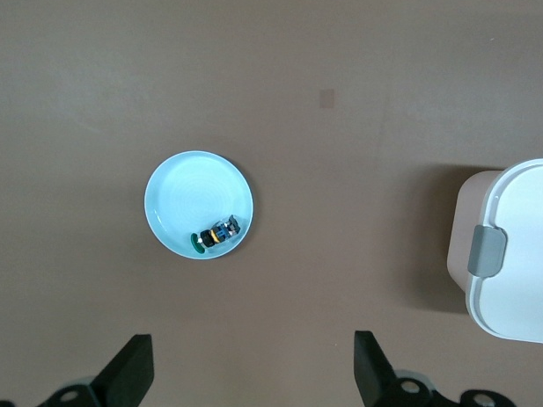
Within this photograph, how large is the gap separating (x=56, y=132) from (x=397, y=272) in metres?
0.633

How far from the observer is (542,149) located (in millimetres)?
535

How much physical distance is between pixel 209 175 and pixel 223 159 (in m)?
0.041

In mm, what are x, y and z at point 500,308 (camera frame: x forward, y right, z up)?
(423, 291, -133)

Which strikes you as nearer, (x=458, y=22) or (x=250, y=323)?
(x=458, y=22)

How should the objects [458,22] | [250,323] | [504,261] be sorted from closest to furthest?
[504,261] < [458,22] < [250,323]

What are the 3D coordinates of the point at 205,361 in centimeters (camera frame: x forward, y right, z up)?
(63.6, -12.4, -29.8)

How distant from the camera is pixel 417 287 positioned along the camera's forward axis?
0.584 m

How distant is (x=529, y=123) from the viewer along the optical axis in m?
0.530

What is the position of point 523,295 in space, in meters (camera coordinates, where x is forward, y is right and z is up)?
(0.417, 0.317, -0.116)

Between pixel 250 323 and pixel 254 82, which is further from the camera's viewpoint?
pixel 250 323

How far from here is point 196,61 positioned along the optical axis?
1.813ft

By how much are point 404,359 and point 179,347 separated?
414 mm

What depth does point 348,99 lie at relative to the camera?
21.44 inches

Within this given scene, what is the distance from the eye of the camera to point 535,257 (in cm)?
40.9

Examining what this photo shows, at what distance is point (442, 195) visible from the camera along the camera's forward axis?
1.829 feet

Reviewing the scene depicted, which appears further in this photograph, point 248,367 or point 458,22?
point 248,367

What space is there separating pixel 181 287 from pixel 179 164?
220 mm

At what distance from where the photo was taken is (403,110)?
0.541 metres

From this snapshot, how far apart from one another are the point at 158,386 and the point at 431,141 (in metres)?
0.666

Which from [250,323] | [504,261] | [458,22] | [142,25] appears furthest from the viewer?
[250,323]

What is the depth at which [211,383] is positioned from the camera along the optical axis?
64.2 centimetres

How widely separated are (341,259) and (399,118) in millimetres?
252
